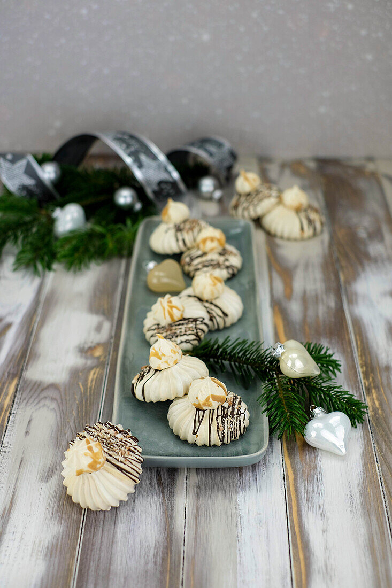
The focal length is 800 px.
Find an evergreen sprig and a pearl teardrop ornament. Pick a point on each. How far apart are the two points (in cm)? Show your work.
Evergreen sprig: pixel (281, 386), depth ≈ 70.8 cm
Pearl teardrop ornament: pixel (294, 360), depth ≈ 70.7 cm
Offset in the image plane ≈ 2.7 cm
Depth offset = 70.8 - 70.7 = 0.1 cm
Total distance = sqrt(offset in the image plane^2 + depth offset^2) = sqrt(2.7^2 + 0.1^2) = 2.7 cm
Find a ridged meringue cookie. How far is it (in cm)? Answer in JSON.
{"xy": [102, 465], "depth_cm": 64.1}
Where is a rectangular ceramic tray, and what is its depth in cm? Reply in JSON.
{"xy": [139, 354], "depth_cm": 77.1}
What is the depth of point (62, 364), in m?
0.799
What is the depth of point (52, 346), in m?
0.821
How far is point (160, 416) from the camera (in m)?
0.707
